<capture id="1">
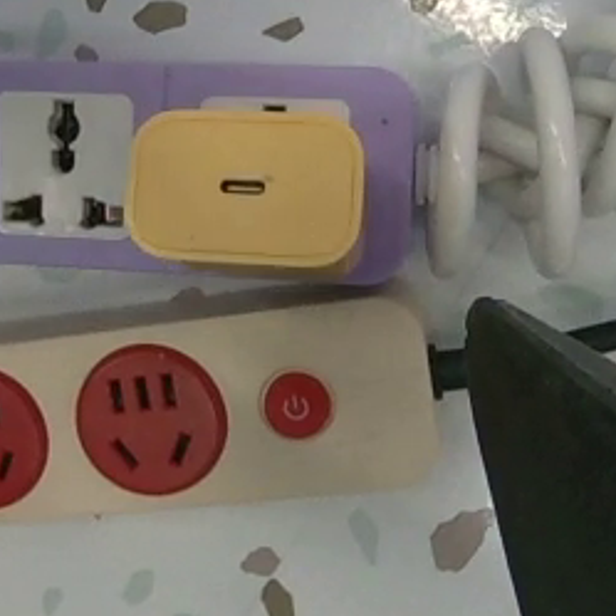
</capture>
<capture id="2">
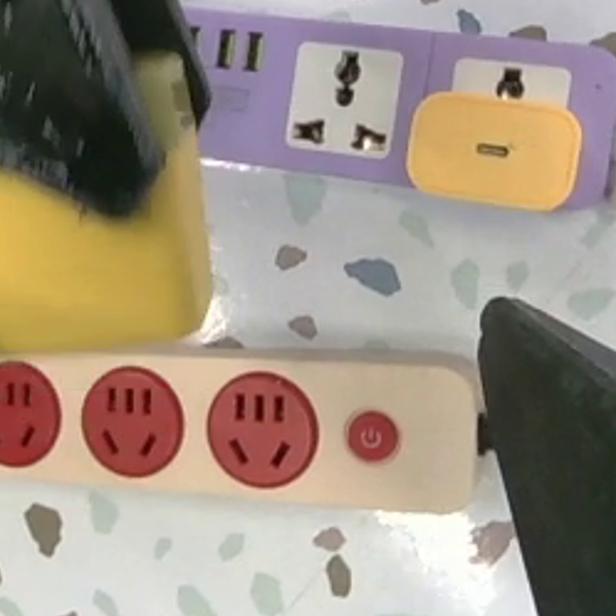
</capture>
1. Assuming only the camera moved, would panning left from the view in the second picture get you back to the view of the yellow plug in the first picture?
No.
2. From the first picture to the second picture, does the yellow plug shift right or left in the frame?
Right.
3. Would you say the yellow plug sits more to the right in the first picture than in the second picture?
No.
